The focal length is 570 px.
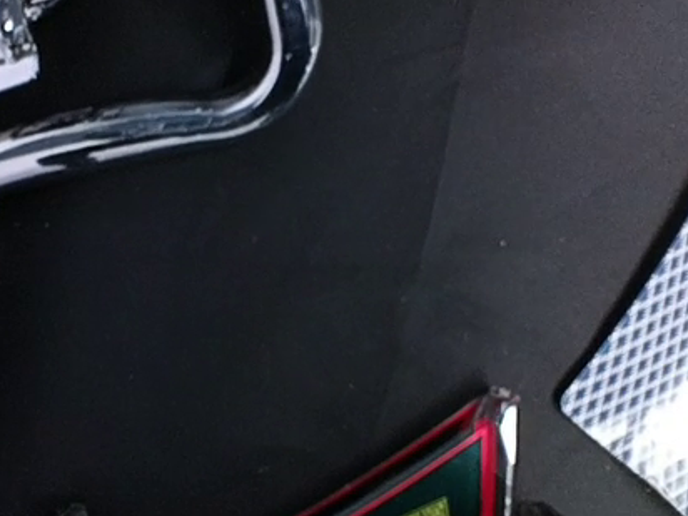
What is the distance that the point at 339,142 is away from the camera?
0.095 m

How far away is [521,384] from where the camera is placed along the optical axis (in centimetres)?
9.9

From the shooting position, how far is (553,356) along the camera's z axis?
3.90 inches

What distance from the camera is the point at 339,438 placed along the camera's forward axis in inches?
3.74

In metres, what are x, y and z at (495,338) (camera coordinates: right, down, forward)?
(0.027, 0.014, 0.098)

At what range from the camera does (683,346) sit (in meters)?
0.099

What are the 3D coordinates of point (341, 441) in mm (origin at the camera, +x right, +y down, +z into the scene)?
(0, 32, 95)

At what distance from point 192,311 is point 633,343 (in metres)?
0.081

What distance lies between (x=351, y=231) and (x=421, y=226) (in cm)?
1.2

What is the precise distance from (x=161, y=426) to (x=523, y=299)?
0.221 ft

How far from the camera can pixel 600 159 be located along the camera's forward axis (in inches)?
3.94

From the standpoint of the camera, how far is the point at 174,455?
0.092 metres

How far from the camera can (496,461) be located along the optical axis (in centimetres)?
9.3

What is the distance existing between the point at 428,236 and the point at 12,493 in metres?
0.091

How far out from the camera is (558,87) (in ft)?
0.326

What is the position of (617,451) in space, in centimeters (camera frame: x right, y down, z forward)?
(5.4, 3.8, 9.9)

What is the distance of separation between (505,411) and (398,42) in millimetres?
67

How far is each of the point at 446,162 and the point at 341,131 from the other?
0.019 metres
